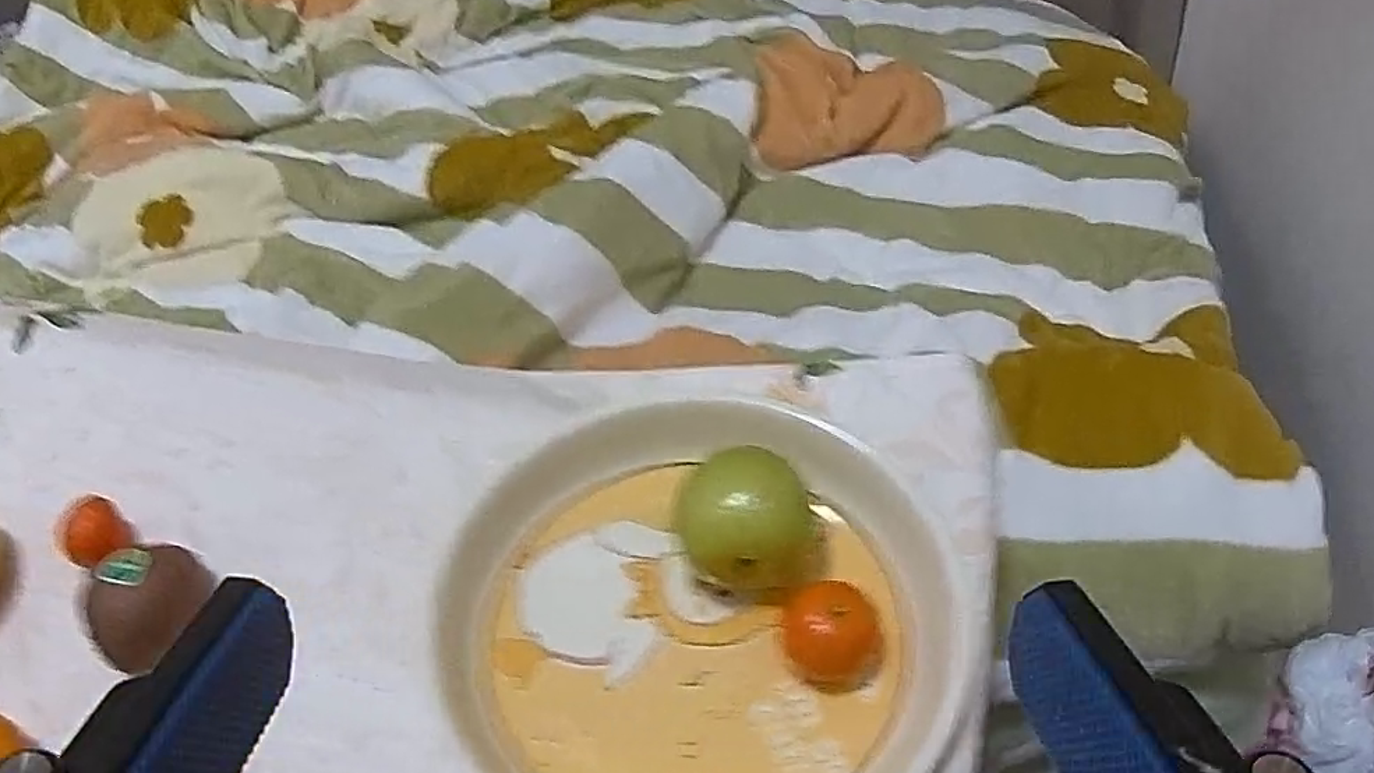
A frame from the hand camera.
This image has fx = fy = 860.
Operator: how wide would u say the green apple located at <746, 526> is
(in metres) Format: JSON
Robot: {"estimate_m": 0.051}
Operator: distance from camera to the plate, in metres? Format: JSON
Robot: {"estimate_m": 0.280}
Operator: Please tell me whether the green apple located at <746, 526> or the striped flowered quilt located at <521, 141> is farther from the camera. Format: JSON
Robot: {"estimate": "striped flowered quilt"}
